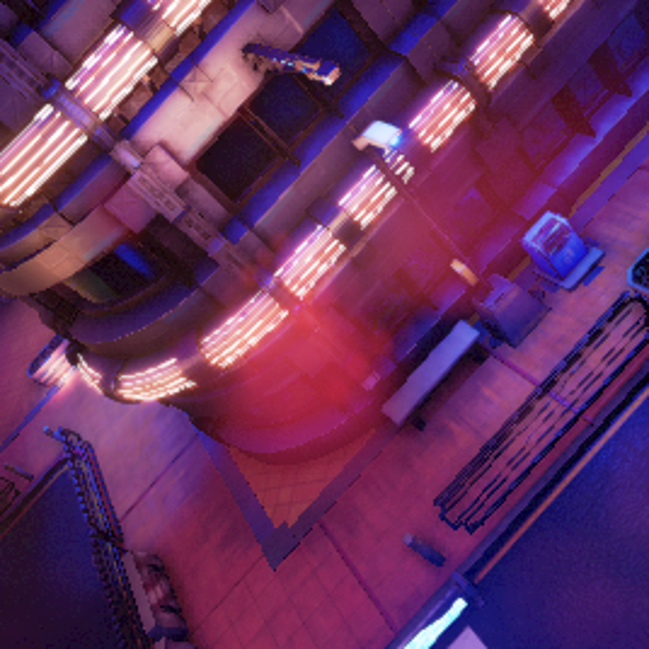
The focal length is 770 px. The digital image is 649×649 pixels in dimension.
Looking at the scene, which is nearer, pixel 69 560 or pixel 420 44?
pixel 420 44

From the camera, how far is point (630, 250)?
1522 cm

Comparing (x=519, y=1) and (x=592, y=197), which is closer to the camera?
(x=519, y=1)

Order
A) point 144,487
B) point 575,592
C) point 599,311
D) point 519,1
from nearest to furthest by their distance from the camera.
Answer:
point 575,592 < point 519,1 < point 599,311 < point 144,487

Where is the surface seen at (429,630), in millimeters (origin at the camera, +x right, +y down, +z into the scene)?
(1780, 5209, 13410)

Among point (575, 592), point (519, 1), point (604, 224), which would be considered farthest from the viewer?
point (604, 224)

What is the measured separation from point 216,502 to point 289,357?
5.59 metres

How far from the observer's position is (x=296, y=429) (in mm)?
17243

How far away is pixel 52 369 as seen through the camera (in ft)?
92.5

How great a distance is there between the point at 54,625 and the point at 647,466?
51.1ft

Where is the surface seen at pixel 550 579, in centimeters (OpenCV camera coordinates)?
(364, 412, 1274)

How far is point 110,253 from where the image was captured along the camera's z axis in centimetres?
1392

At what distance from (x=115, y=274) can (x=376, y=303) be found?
551cm

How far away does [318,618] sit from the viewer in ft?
49.1

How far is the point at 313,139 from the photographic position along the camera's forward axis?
46.1 ft

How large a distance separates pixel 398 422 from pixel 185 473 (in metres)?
7.25

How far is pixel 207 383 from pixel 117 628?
5.63 meters

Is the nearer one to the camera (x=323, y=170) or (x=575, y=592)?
(x=575, y=592)

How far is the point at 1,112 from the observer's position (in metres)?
11.1

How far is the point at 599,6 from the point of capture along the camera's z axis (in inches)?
591

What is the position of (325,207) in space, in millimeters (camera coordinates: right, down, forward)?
(7, -2105, 13752)

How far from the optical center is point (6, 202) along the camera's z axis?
11.4m

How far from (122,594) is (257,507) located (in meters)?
4.68
